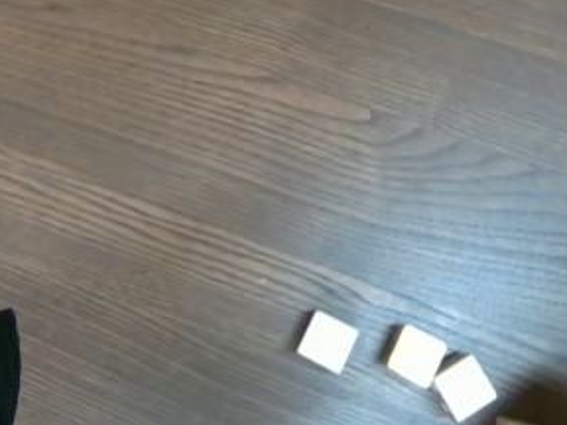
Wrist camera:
| the plain pale cube at (x=331, y=335)_width (mm) | 31 |
